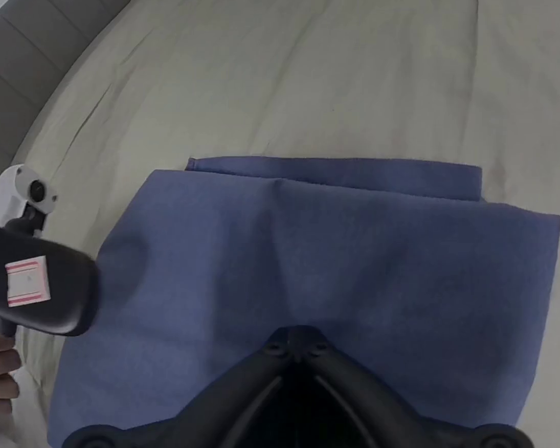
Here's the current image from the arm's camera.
<question>Quick one: depth of the surface at <218, 342>? (in cm)</question>
<answer>Estimated at 14 centimetres.</answer>
<question>I want to know how far the surface at <427, 276> is from the camera. (in cm)</question>
<answer>10 centimetres, roughly.</answer>
<question>Estimate the true distance between the surface at <525, 167> and the surface at <59, 148>. (in cm)</question>
<answer>roughly 56 centimetres</answer>
<question>Of the surface at <312, 70> and the surface at <525, 167>, which lies nearer to the camera?</question>
<answer>It's the surface at <525, 167>.</answer>
<question>Looking at this photo, would you say the surface at <222, 254> is nearer to the camera than the surface at <59, 148>?</question>
<answer>Yes</answer>
<question>is the surface at <123, 355> further away than 10 centimetres from cam</question>
<answer>Yes</answer>
